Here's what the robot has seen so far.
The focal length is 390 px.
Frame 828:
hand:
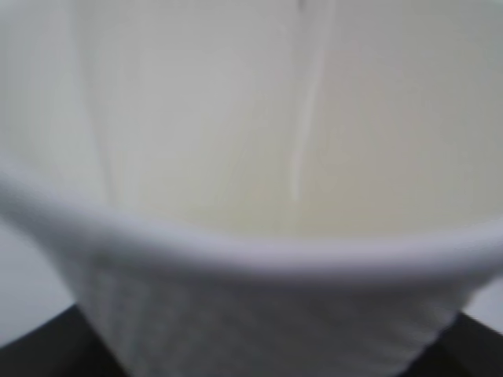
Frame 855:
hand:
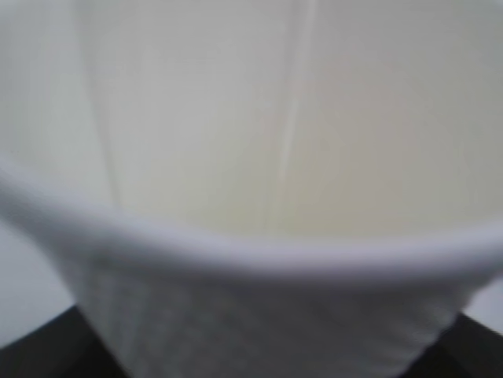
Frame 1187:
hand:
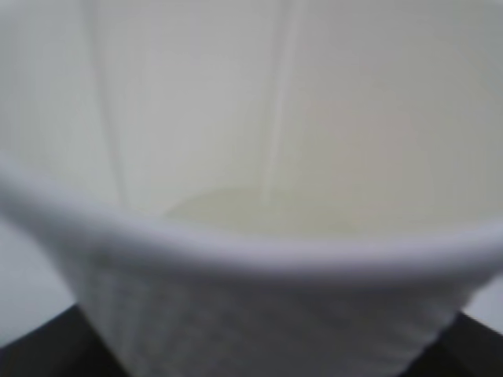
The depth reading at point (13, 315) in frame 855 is 7.8 inches.
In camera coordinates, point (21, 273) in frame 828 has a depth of 8.8 inches.
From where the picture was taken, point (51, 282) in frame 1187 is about 8.5 inches away.
